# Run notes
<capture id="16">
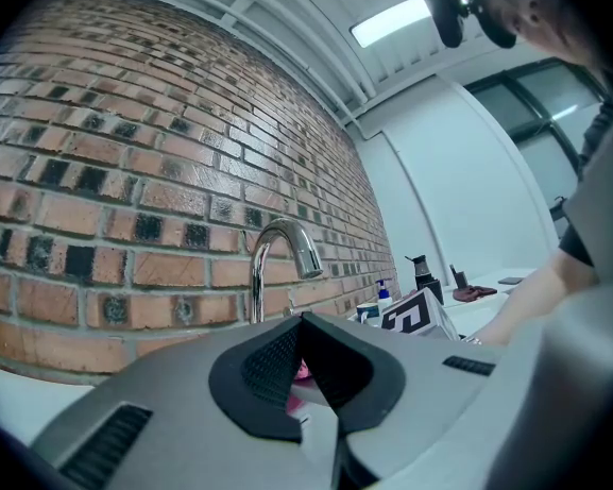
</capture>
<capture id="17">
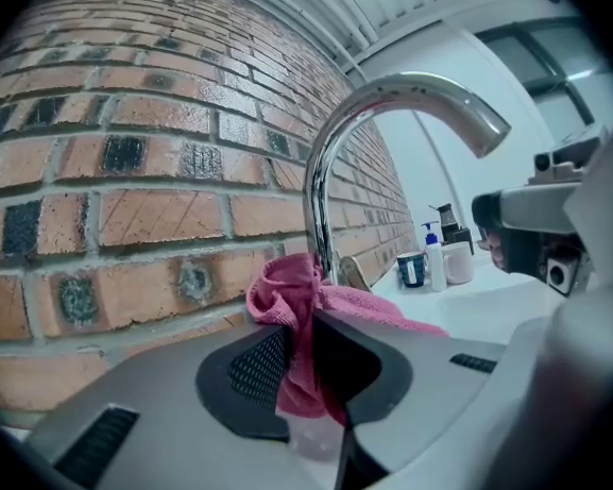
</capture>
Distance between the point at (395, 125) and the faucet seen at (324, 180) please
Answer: 166.3 cm
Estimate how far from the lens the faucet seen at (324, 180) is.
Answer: 12.7 cm
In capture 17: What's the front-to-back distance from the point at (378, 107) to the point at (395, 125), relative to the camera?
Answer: 107.3 cm
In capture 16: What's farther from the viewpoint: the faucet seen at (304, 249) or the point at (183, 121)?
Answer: The point at (183, 121)
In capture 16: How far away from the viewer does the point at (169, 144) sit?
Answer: 21.8 cm
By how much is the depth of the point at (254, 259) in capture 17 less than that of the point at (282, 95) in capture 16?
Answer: 47.9 cm
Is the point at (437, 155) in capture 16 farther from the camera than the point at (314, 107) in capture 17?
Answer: Yep
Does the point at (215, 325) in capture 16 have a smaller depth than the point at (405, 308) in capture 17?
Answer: Yep
